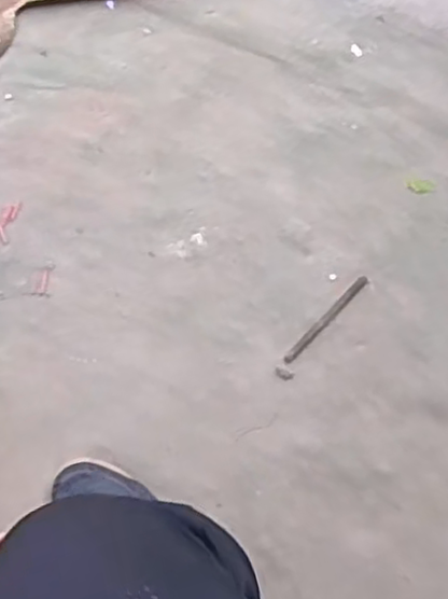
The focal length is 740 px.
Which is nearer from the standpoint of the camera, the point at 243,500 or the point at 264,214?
the point at 243,500

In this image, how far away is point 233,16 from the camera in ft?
3.436

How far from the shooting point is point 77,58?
1043mm

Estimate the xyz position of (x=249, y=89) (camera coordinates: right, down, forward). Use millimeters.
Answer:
(34, -284, 995)

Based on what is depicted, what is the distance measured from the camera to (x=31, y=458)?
2.777ft

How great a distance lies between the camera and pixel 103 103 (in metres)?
1.008

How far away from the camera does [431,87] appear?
0.980 meters

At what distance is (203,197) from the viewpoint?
945mm

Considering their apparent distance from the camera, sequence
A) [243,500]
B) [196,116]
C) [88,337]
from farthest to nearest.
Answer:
[196,116] > [88,337] > [243,500]

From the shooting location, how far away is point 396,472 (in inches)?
31.09

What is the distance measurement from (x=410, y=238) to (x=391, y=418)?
8.92 inches

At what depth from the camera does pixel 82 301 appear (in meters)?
0.907

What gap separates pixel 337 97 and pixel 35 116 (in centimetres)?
41.4

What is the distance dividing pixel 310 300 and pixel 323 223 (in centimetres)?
9.9

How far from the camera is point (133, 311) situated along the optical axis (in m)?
0.893

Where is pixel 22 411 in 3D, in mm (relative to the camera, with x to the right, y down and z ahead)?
(-232, 128, 858)

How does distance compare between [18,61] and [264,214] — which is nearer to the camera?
[264,214]

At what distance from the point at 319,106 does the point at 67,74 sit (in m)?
0.357

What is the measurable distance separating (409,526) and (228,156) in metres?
0.497

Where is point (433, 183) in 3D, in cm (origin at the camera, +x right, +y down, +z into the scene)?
(26.4, -14.6, 93.0)

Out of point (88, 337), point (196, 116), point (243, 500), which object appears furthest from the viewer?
point (196, 116)

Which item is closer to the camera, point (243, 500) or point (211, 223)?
point (243, 500)

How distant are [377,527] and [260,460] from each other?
0.139 m
